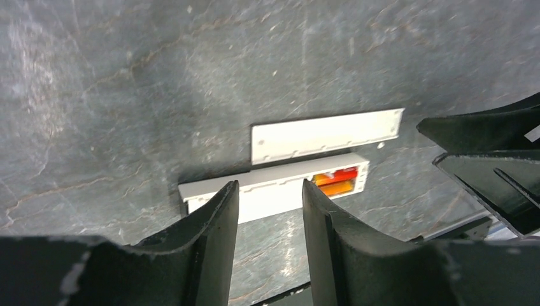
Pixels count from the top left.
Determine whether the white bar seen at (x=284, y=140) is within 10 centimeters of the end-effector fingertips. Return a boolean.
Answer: True
